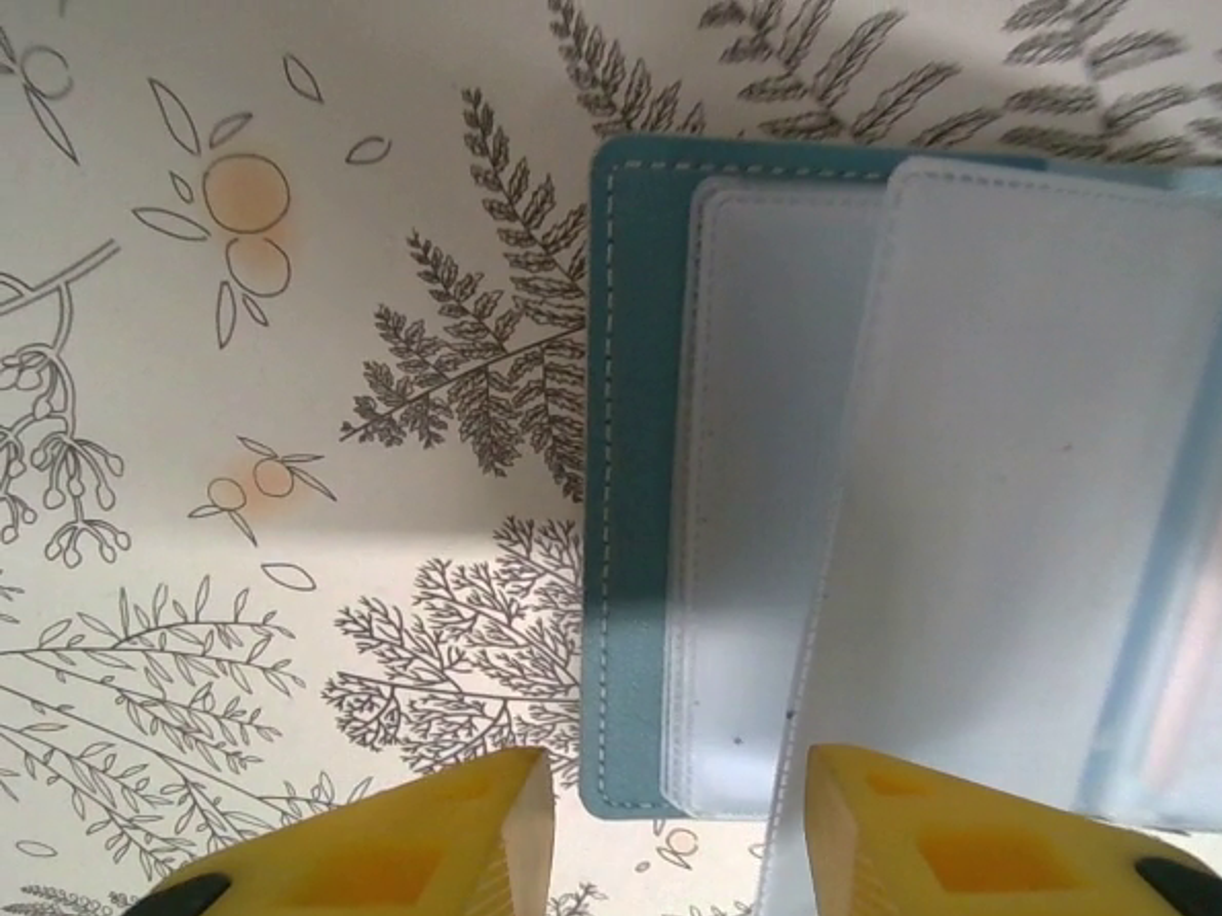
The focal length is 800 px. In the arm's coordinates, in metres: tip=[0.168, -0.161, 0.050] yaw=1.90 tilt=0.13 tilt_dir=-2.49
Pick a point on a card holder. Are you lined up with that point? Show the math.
Card holder: pixel (627, 448)
Going straight down, the gripper lands at: (685, 649)
Gap right in the picture: about -0.008 m
Gap up in the picture: about 0.032 m
Picture right, in the arm's axes = (cos(yaw), sin(yaw)) = (cos(1.90), sin(1.90)) = (-0.323, 0.946)
Picture up, in the arm's axes = (-sin(yaw), cos(yaw)) = (-0.946, -0.323)
Move = gap right * picture right + gap up * picture up = -0.008 * (-0.323, 0.946) + 0.032 * (-0.946, -0.323) = (-0.028, -0.018) m
Goal = tip + move = (0.168, -0.161) + (-0.028, -0.018) = (0.140, -0.179) m
Length of the move = sqrt((-0.028)^2 + (-0.018)^2) = 0.033 m
Lined up (within 0.02 m)? 0.033 >= 0.02, so no
